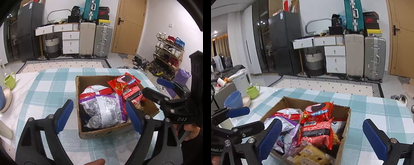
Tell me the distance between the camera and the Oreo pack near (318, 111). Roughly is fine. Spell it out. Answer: nineteen centimetres
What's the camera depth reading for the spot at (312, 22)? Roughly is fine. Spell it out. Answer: one hundred ninety-nine centimetres
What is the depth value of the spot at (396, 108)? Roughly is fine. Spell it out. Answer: thirty centimetres
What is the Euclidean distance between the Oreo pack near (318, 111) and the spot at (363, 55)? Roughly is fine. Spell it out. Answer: one hundred sixty centimetres
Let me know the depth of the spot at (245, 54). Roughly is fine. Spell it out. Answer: two hundred ninety-seven centimetres
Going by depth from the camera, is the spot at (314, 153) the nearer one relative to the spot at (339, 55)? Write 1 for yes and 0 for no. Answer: 1
